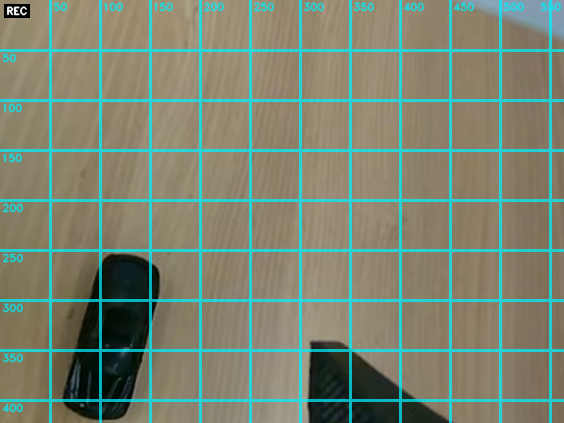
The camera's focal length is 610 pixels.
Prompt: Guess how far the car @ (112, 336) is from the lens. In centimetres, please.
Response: 24.2

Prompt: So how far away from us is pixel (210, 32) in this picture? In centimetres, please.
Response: 33.0

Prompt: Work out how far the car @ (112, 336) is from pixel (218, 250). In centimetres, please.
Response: 7.1

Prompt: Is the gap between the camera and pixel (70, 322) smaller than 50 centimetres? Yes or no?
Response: yes

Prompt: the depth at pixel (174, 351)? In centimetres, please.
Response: 27.1

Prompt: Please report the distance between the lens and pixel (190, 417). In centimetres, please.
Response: 26.5

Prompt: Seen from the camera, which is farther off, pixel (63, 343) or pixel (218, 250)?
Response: pixel (218, 250)

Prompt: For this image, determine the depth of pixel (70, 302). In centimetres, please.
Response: 26.0

